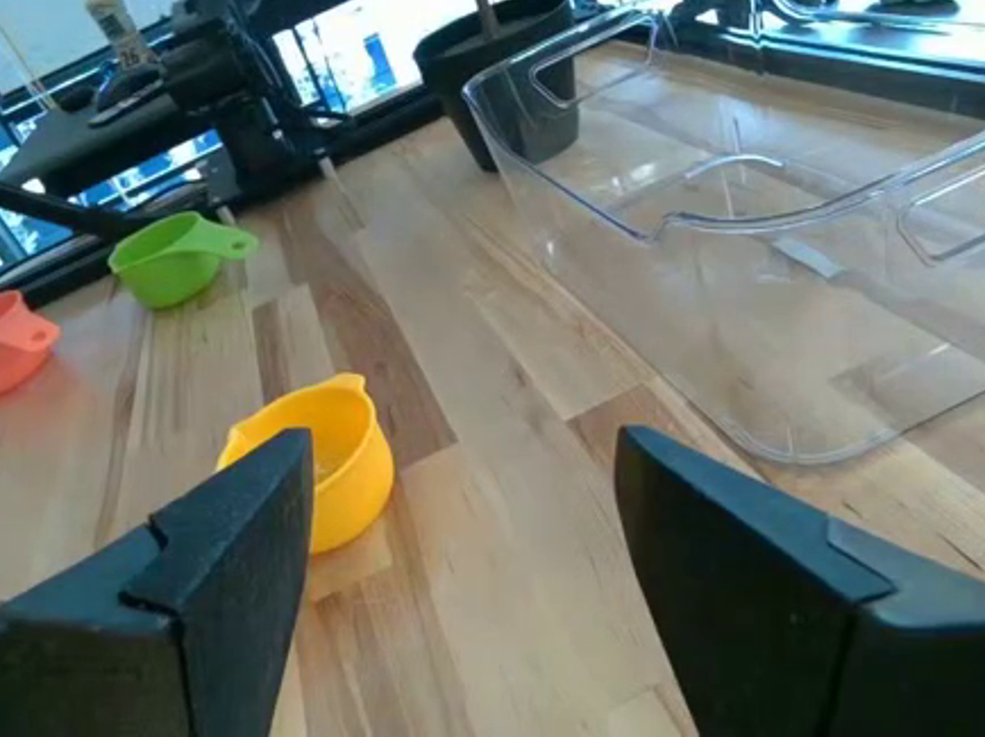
I need the approach-axis distance from the fingertips to the plant pot located at (459, 55). Reply in plain English.
Answer:
43.7 cm forward.
Please tell me how far I should go up or down in the gripper's frame to center on the plant pot located at (459, 55). Reply in plain English.
Answer:
Looks like 5.7 cm up.
